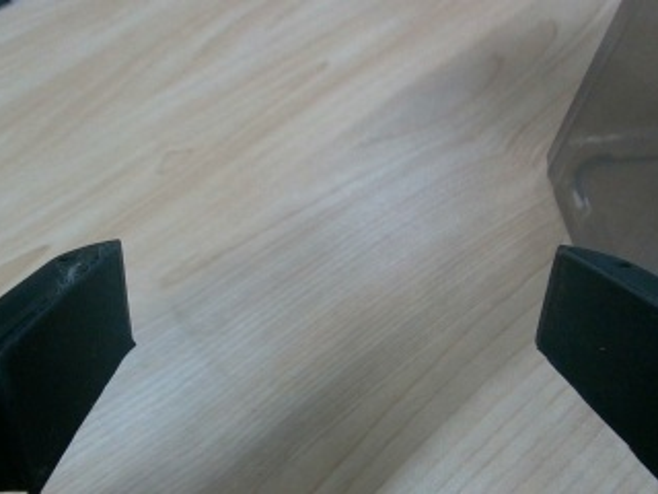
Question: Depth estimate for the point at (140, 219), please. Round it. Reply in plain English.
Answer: The camera depth at the point at (140, 219) is 21 centimeters.

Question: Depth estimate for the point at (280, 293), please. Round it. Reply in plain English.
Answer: The camera depth at the point at (280, 293) is 19 centimeters.

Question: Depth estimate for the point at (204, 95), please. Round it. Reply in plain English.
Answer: The camera depth at the point at (204, 95) is 25 centimeters.

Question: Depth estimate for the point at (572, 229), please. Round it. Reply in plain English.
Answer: The camera depth at the point at (572, 229) is 21 centimeters.

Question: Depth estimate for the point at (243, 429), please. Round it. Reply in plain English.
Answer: The camera depth at the point at (243, 429) is 17 centimeters.

